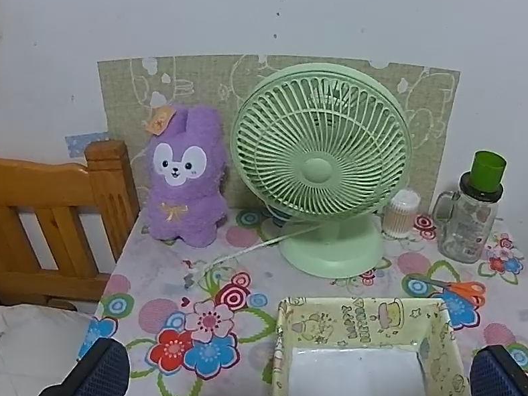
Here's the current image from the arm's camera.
To grab the box at [368, 376], should the gripper move toward the left or right side of the image?
=> Right.
Which direction, left or right, must x grow across the image so that the purple plush gets a smaller x than the green desk fan?
=> Right.
If someone who confuses left with right were asked to point at the object on the left here, which would they point at, the green desk fan or the purple plush?
=> The green desk fan.
